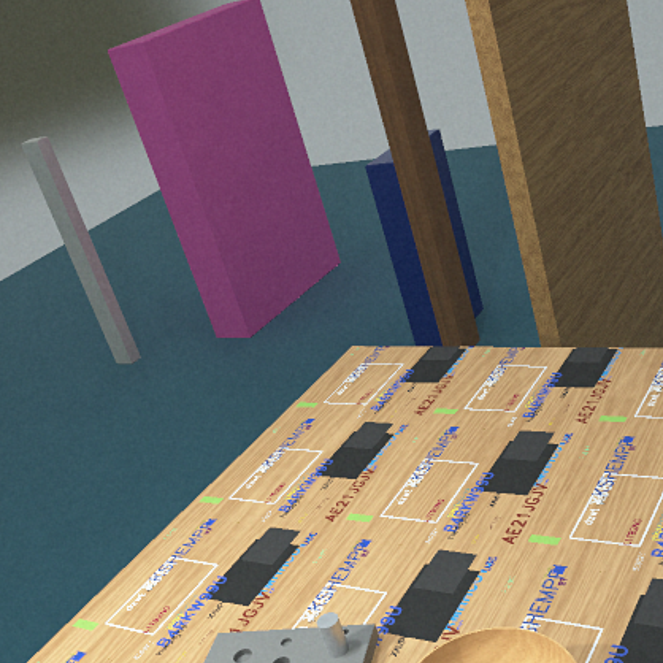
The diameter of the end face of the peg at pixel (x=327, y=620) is 1.9 centimetres.
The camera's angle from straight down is 67°.
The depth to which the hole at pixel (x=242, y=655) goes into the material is 0.6 centimetres.
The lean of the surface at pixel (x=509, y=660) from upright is 38°.
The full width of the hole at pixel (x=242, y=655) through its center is 1.7 centimetres.
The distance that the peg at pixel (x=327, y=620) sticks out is 3.3 centimetres.
